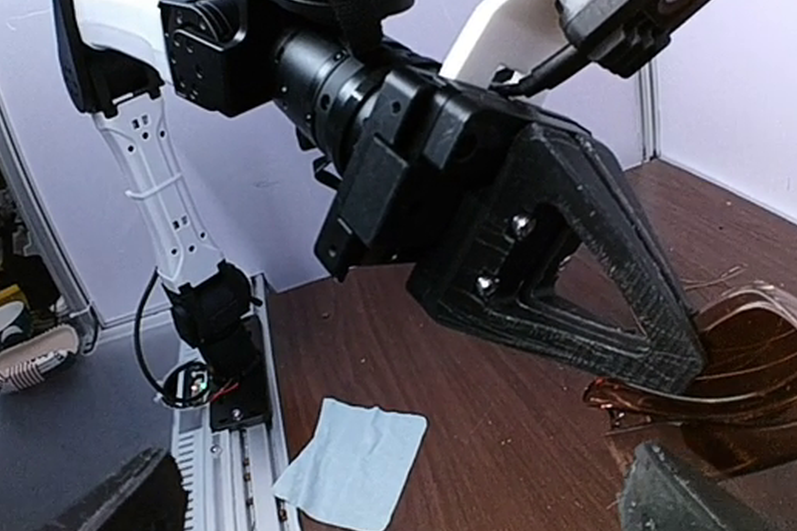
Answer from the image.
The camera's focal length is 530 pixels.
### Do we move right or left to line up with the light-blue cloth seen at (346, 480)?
left

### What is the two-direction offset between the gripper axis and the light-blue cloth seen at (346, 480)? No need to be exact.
0.04 metres to the left and 0.31 metres down

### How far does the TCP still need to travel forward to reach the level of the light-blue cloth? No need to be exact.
0.22 metres

